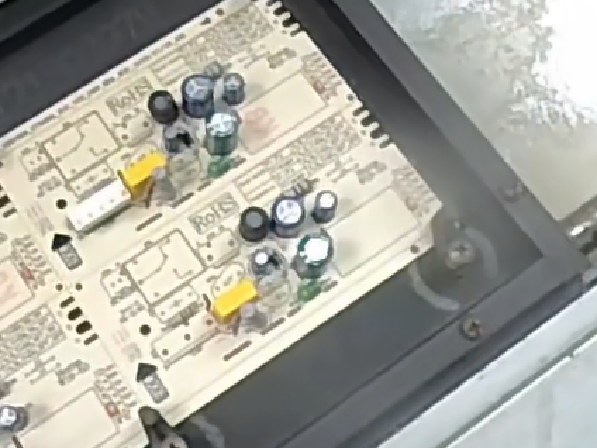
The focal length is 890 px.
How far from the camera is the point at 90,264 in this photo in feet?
0.870

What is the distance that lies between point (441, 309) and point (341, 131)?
0.206ft

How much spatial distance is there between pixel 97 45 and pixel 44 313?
0.090 metres

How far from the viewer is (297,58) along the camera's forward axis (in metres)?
0.290

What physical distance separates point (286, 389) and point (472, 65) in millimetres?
212

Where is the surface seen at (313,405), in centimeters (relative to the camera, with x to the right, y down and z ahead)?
(0.4, 5.2, 25.7)

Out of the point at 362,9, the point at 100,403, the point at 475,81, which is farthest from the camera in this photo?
the point at 475,81

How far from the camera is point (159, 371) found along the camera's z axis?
0.258 metres

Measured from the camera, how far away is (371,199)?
279 millimetres

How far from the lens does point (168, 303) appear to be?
26.4 centimetres

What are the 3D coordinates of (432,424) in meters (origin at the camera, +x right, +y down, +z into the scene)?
(0.037, 0.056, 0.256)

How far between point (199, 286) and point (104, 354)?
0.034 metres

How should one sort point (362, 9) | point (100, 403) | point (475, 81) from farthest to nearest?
point (475, 81)
point (362, 9)
point (100, 403)

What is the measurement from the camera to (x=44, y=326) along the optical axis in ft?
0.846

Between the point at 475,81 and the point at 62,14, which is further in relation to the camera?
the point at 475,81

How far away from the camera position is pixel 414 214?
27.8 cm

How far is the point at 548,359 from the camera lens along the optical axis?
0.261 meters

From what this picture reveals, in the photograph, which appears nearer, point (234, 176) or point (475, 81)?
point (234, 176)

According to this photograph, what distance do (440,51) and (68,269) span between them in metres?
0.222

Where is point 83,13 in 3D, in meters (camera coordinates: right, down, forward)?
(-0.071, -0.070, 0.289)

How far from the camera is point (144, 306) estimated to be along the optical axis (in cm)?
26.3

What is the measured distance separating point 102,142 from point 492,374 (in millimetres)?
136

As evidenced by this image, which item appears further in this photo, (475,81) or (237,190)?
(475,81)
